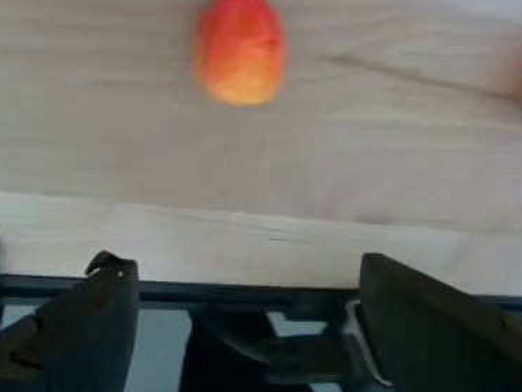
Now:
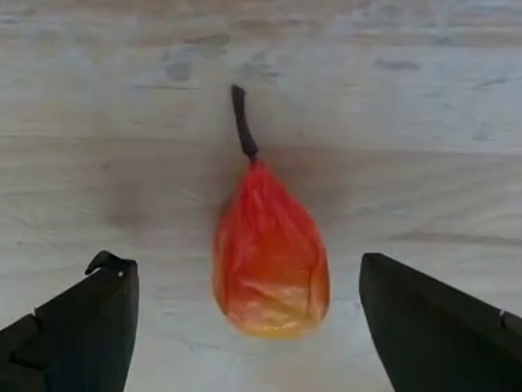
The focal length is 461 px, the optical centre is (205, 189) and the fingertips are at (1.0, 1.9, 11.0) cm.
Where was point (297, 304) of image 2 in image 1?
[259, 69]
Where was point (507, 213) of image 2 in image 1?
[411, 50]
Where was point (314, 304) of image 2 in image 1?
[270, 68]
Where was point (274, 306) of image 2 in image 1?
[241, 66]
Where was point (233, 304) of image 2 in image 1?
[209, 66]
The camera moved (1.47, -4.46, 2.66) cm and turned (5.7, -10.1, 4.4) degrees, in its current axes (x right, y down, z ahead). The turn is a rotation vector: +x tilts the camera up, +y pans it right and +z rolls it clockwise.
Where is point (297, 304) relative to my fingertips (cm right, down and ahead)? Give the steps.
Match in image 1: (259, 69)
Lens distortion: small
Corrected for the turn = (259, 69) rotated by (-5.7, 10.1, -4.4) degrees = (334, 107)
Parallax in y = 107 - 304 = -197 px
Pixels from centre = 107 - 189 = -82 px
Depth = (focal length * move down - pixels from centre * move ahead) / parallax = (461 * (-4.46) - (-82) * 2.66) / (-197) = (-2056.06 - (-218.12)) / (-197) = -1837.94 / (-197) = 9.3 cm
Right of the camera = (x - centre x) * depth / focal length = (297 - 205) * 9.3 / 461 = 1.9 cm
Down from the camera = (y - centre y) * depth / focal length = (304 - 189) * 9.3 / 461 = 2.3 cm
From the fingertips = (right, down, depth) - fingertips = (1.9, 2.3, 9.3) - (1.0, 1.9, 11.0) = (0.9, 0.4, -1.7) cm
Between the fingers? yes
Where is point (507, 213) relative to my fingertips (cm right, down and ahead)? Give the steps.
Match in image 1: (411, 50)
Lens distortion: small
Corrected for the turn = (411, 50) rotated by (-5.7, 10.1, -4.4) degrees = (499, 68)
Parallax in y = 68 - 213 = -145 px
Pixels from centre = 68 - 189 = -121 px
Depth = (focal length * move down - pixels from centre * move ahead) / parallax = (461 * (-4.46) - (-121) * 2.66) / (-145) = (-2056.06 - (-321.86)) / (-145) = -1734.2 / (-145) = 12.0 cm
Right of the camera = (x - centre x) * depth / focal length = (507 - 205) * 12.0 / 461 = 7.9 cm
Down from the camera = (y - centre y) * depth / focal length = (213 - 189) * 12.0 / 461 = 0.6 cm
From the fingertips = (right, down, depth) - fingertips = (7.9, 0.6, 12.0) - (1.0, 1.9, 11.0) = (6.9, -1.3, 1.0) cm
Between the fingers? no
